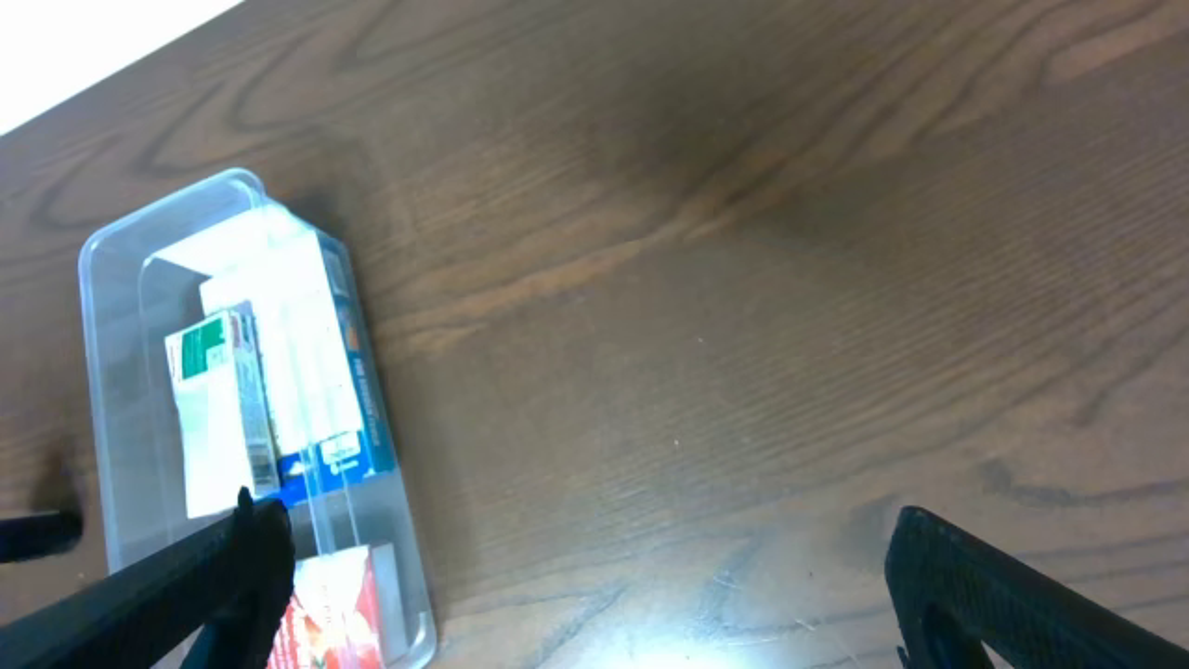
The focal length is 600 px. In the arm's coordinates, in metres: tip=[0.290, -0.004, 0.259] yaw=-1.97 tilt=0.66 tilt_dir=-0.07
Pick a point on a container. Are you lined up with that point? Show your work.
Container: pixel (138, 281)
Going straight down, the gripper lands at: (703, 479)
Error right in the picture ≈ -0.349 m
Error up in the picture ≈ 0.120 m
Picture right, in the arm's axes = (cos(yaw), sin(yaw)) = (cos(-1.97), sin(-1.97)) = (-0.389, -0.921)
Picture up, in the arm's axes = (-sin(yaw), cos(yaw)) = (0.921, -0.389)
Move = error right * picture right + error up * picture up = -0.349 * (-0.389, -0.921) + 0.120 * (0.921, -0.389) = (0.246, 0.275) m
New position = tip + move = (0.290, -0.004) + (0.246, 0.275) = (0.536, 0.271) m
Length of the move = sqrt(0.246^2 + 0.275^2) = 0.369 m
Lined up (within 0.02 m)? 0.369 >= 0.02, so no
